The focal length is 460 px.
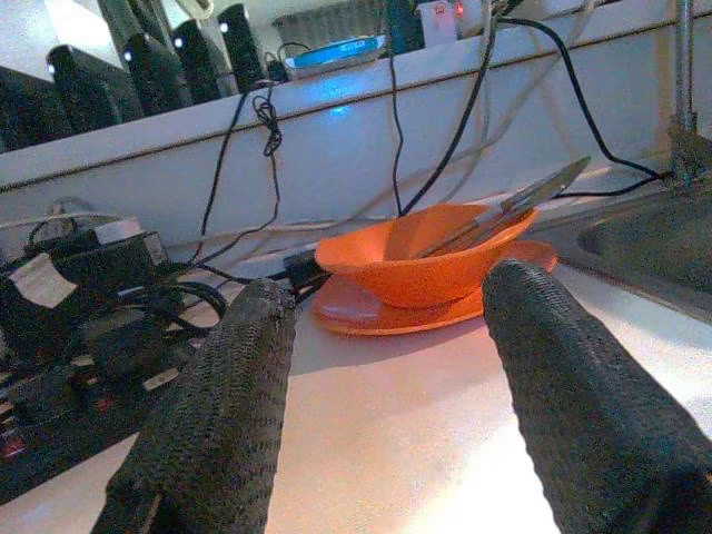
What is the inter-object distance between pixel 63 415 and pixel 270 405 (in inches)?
11.99

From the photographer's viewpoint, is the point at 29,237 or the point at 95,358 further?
the point at 29,237

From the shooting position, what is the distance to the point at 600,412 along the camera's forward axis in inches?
2.45

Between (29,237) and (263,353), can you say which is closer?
(263,353)

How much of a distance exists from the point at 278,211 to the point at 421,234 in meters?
0.20

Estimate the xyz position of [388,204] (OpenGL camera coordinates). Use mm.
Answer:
(39, 83, -591)

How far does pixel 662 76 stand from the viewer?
577 mm

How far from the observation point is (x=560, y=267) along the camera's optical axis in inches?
17.24

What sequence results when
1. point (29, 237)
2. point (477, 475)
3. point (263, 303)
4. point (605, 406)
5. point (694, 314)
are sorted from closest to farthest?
1. point (605, 406)
2. point (263, 303)
3. point (477, 475)
4. point (694, 314)
5. point (29, 237)

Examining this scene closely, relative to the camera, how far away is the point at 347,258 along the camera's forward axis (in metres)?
0.45

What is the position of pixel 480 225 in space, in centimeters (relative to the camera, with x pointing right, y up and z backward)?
(11.3, 4.0, -42.1)

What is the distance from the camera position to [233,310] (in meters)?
0.09

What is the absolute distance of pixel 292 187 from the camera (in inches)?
22.73

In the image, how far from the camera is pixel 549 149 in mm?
600

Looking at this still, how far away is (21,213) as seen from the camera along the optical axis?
0.56m

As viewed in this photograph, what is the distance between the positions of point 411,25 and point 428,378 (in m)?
0.49

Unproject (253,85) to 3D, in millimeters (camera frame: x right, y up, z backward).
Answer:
(-123, 215, -532)

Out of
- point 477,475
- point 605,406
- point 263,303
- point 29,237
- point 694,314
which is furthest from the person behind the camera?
point 29,237

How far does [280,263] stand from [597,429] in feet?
1.78

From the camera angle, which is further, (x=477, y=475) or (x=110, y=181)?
(x=110, y=181)

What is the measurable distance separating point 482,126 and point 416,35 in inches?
5.99

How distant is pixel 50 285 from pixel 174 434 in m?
0.47

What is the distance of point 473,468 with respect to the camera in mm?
215
